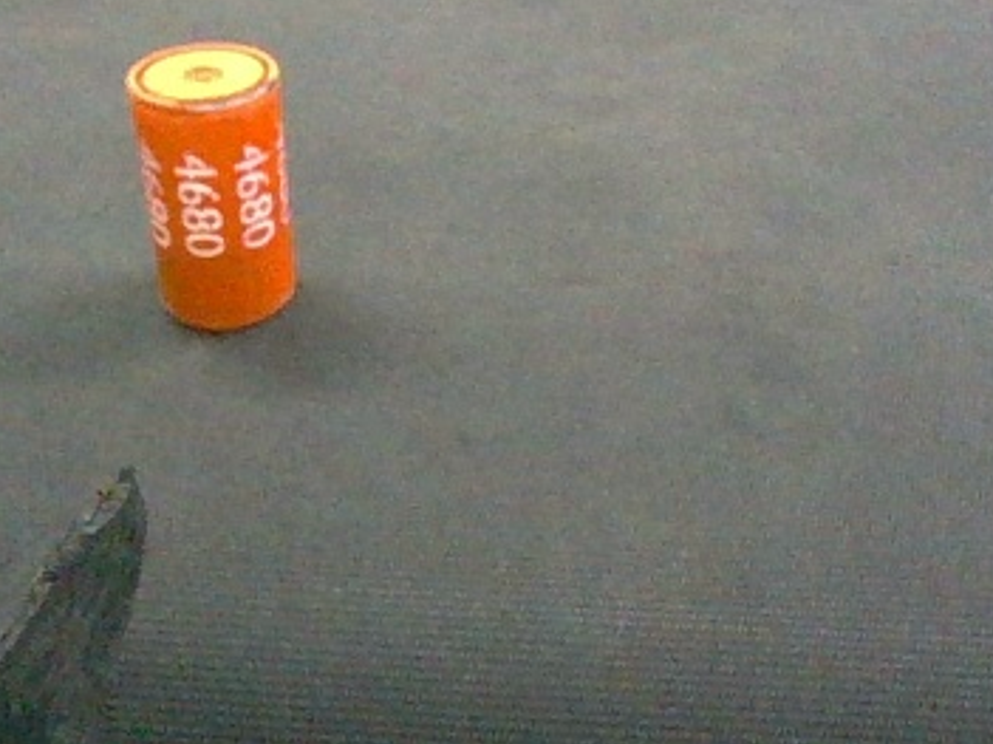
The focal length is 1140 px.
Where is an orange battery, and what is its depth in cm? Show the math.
Location: (207, 94)
Edge pixels: (199, 43), (228, 330)
Size in the image = √((228 - 199)² + (330 - 43)²) = 288 px
Physical size ≈ 9.1 cm
Distance = focal length · physical size / size in the image = 1140 · 9.1 / 288 = 36.0 cm
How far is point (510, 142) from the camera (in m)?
0.505
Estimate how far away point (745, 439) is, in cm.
32.9
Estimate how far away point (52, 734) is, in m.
0.083
